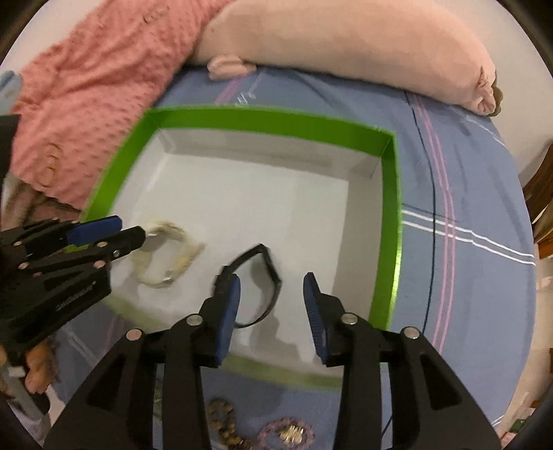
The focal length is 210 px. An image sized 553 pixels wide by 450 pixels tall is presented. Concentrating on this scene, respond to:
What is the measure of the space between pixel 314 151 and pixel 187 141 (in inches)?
6.08

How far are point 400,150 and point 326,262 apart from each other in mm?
189

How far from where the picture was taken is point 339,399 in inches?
5.66

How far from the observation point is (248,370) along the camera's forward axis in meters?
0.10

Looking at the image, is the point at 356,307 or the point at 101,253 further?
the point at 356,307

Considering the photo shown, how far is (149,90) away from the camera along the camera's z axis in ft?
0.87

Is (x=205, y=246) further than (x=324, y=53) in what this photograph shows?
No

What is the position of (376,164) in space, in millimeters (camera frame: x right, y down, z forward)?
(105, -62, 191)

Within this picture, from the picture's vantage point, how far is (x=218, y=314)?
0.08m

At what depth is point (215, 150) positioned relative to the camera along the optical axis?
0.24 metres

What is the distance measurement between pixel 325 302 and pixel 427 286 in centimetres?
16.6

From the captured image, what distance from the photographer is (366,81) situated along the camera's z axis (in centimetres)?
29.1

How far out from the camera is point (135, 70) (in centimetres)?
22.6

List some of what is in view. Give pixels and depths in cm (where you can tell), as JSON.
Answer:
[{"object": "black watch", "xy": [258, 280], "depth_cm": 18.8}, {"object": "blue bedsheet", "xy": [467, 215]}]

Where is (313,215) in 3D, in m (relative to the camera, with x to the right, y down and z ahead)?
(0.040, -0.010, 0.207)

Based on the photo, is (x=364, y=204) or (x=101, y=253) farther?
(x=364, y=204)

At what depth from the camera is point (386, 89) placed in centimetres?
29.0

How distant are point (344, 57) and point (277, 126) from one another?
0.21 metres
